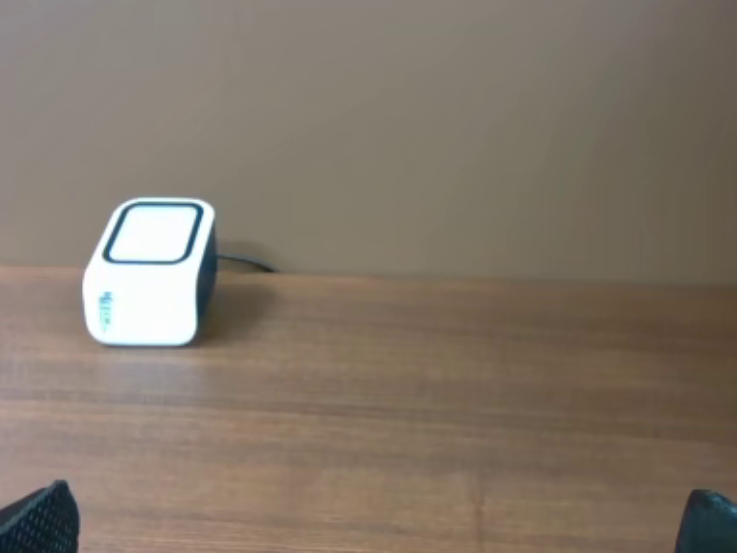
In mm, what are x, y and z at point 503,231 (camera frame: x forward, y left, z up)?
(628, -137, 45)

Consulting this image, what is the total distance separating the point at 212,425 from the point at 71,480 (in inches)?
3.51

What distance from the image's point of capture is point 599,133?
1.928 ft

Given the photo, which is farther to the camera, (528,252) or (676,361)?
(528,252)

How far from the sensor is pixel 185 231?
1.745 ft

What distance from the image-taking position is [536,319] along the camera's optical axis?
0.563 metres

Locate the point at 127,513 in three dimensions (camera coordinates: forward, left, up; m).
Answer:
(0.340, 0.132, -0.130)

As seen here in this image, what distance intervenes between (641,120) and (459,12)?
0.652ft

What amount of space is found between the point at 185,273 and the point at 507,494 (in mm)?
292

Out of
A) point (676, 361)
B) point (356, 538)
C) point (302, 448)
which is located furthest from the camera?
point (676, 361)

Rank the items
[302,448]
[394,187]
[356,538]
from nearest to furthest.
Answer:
[356,538], [302,448], [394,187]

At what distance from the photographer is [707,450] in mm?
398

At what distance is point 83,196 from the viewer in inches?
24.64

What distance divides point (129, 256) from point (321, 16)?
10.49 inches

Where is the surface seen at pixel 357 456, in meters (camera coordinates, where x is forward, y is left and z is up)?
(0.388, 0.006, -0.113)

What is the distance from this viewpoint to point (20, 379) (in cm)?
45.9

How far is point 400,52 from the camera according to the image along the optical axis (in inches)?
22.22

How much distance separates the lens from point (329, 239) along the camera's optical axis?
63.7cm

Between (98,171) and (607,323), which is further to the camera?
(98,171)

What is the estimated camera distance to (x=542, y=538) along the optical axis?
328mm

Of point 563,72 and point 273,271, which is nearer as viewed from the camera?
point 563,72

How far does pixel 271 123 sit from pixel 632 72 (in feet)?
1.102

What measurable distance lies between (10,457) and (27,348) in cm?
14.2
